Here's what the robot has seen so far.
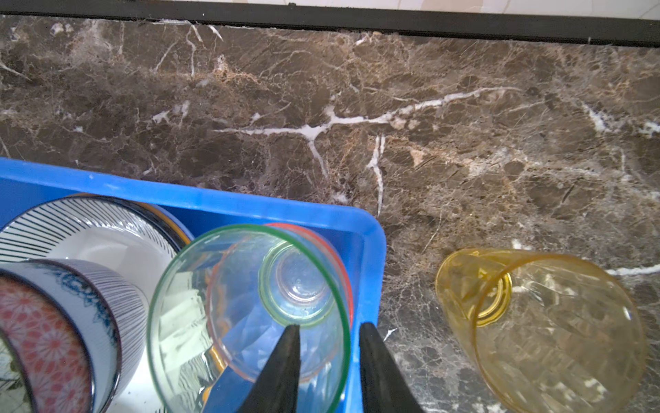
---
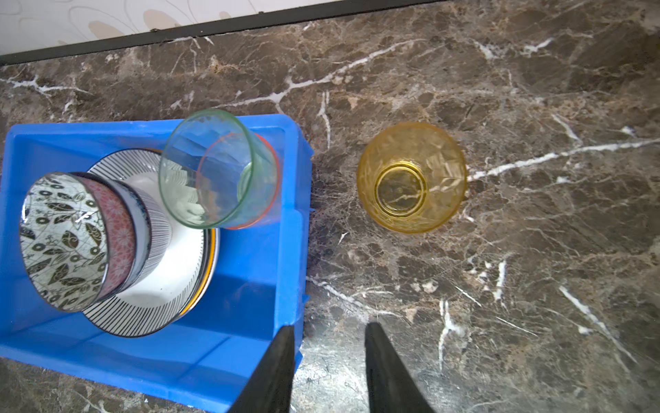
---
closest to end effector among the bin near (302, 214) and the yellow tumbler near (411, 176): The bin
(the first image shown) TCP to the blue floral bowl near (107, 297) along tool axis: 1.8 in
